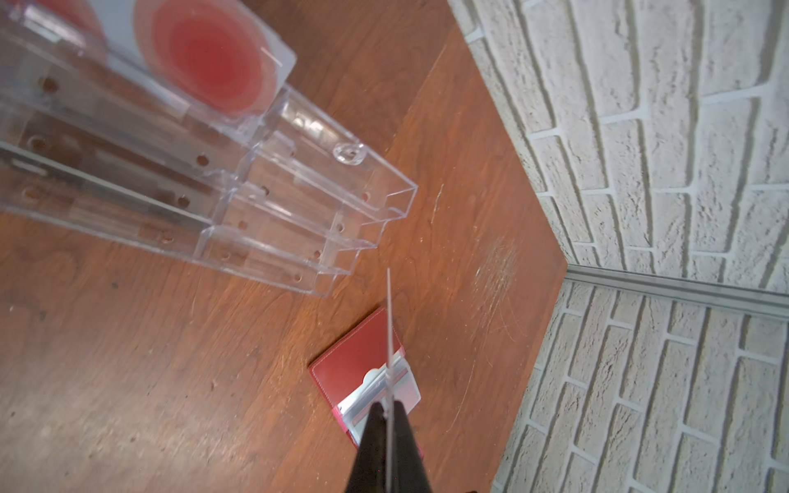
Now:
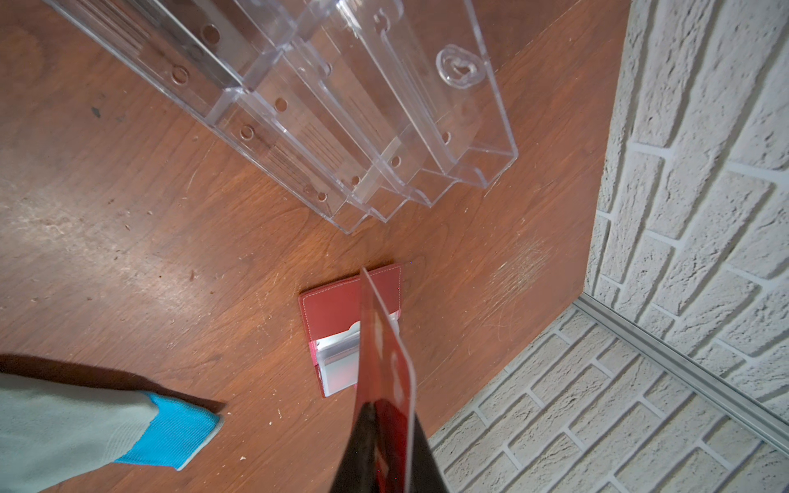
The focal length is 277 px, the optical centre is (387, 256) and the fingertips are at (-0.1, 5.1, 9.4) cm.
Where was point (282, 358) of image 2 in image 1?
[313, 437]
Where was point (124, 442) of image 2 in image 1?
out of view
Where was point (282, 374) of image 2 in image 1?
[318, 453]
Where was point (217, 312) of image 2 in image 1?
[241, 411]
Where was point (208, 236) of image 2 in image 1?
[217, 346]
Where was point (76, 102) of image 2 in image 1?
[100, 284]
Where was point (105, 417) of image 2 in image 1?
out of view
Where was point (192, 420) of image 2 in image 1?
out of view
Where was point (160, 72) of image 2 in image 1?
[154, 240]
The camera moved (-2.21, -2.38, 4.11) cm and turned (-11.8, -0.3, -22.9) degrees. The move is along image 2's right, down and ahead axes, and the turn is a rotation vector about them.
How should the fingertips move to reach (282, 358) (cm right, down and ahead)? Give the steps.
Same point in image 1: (313, 437)
Lens distortion: small, but non-square pixels can throw off triangulation
Depth by eye ≈ 27.6 cm
Right of the camera ≈ -10.5 cm
Down from the camera ≈ 9.5 cm
Offset = (right, down, depth) − fingertips = (-10.5, 9.5, 27.6) − (-0.1, 5.1, 9.4) = (-10.4, 4.4, 18.2) cm
Between the fingers? no
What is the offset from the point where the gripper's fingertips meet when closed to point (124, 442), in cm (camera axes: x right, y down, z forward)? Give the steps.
Same point in image 1: out of view, so can't triangulate
Depth by eye ≈ 22.4 cm
Right of the camera ≈ -21.4 cm
Down from the camera ≈ 14.1 cm
Offset = (right, down, depth) − fingertips = (-21.4, 14.1, 22.4) − (-0.1, 5.1, 9.4) = (-21.3, 9.0, 13.0) cm
Between the fingers? no
